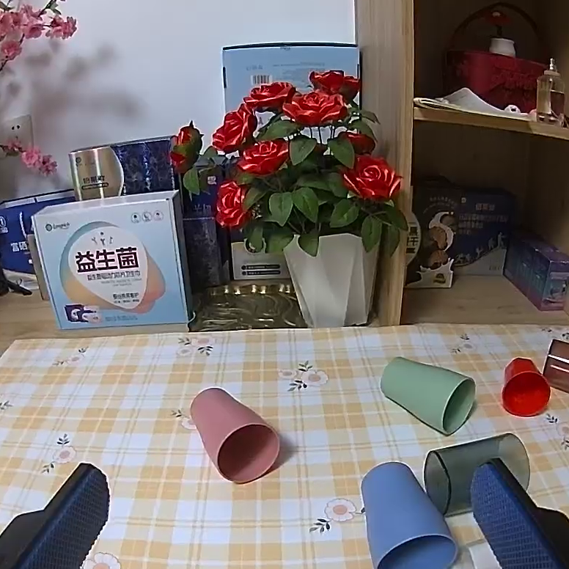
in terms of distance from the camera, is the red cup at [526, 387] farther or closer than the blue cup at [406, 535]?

farther

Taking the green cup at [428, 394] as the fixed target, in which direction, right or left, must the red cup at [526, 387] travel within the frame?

left

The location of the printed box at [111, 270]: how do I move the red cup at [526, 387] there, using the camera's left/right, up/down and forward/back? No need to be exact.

25 inches to the left; 7 inches up; 9 inches forward

